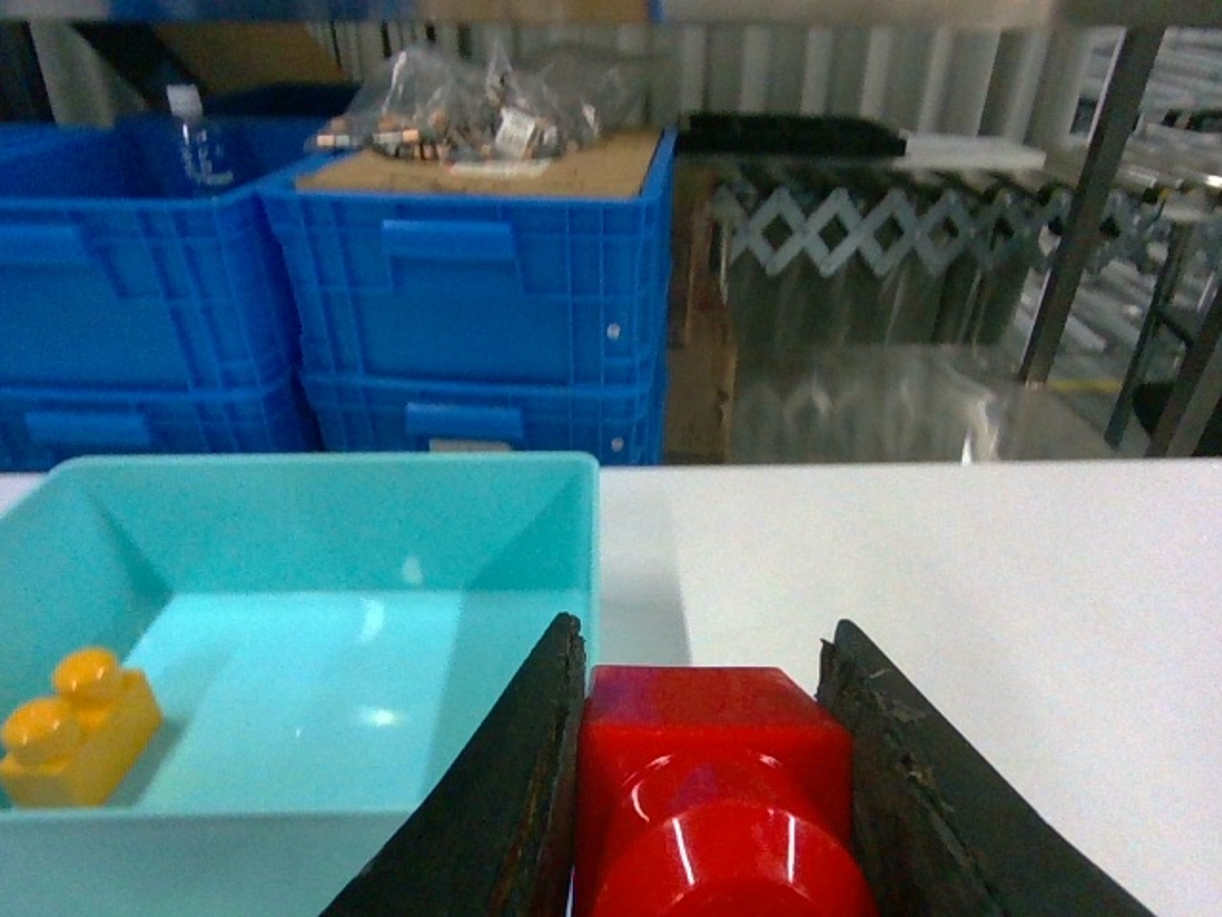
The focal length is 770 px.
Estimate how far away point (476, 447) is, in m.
0.703
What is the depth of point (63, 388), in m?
0.659
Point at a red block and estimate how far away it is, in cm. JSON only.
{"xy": [715, 772], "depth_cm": 7.9}
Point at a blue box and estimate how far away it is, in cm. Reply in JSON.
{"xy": [325, 616], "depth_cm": 48.6}
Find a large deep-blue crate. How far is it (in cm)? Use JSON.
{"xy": [468, 287], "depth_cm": 63.0}
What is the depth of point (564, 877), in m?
0.083
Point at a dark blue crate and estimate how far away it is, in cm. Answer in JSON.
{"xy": [48, 425], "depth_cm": 65.8}
